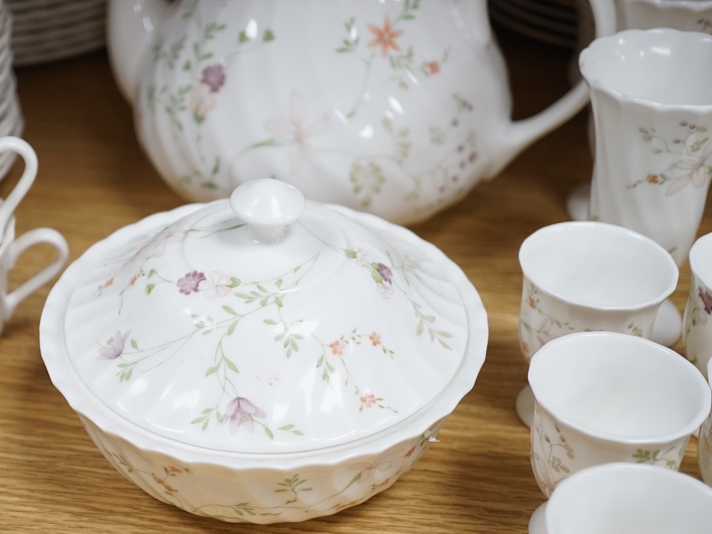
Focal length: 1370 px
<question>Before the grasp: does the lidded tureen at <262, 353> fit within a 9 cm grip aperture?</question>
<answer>No.</answer>
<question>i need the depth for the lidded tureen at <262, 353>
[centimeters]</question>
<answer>About 52.7 cm.</answer>
